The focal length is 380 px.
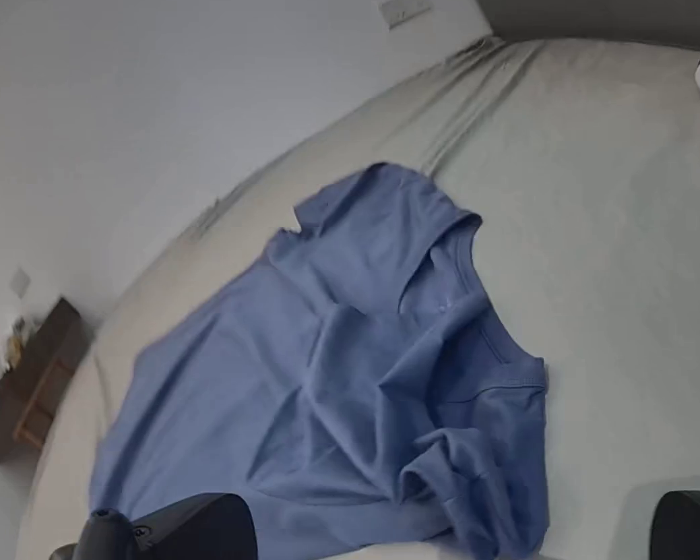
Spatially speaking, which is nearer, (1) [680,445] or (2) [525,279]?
(1) [680,445]

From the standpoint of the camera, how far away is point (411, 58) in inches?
50.01

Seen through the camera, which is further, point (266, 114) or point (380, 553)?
point (266, 114)

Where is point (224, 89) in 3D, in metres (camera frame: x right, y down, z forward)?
(-0.498, -0.692, 1.298)

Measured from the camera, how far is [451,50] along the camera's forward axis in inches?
49.23

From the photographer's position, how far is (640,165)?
281mm

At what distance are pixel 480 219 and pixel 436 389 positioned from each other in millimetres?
203

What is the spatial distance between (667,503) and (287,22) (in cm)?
152.1

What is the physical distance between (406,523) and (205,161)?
4.937 feet

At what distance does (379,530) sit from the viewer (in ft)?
0.655

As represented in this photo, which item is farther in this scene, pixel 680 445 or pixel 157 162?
pixel 157 162

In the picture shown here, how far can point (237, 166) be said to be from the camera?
1452 millimetres

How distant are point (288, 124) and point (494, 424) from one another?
4.590 ft

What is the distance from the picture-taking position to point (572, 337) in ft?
0.696

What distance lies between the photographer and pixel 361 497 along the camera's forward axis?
21.8 centimetres

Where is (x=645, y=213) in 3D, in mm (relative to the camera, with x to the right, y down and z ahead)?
(230, -60, 239)

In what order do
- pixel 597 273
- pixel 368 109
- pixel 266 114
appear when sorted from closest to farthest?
pixel 597 273 < pixel 368 109 < pixel 266 114

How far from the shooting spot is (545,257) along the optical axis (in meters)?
0.277

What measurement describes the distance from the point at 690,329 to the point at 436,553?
200mm

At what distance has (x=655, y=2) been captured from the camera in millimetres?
384

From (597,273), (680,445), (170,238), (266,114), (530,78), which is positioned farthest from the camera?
(170,238)

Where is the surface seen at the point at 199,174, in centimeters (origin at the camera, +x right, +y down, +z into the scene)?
(-61.3, -41.7, 145.3)

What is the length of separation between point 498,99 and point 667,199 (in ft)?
1.510
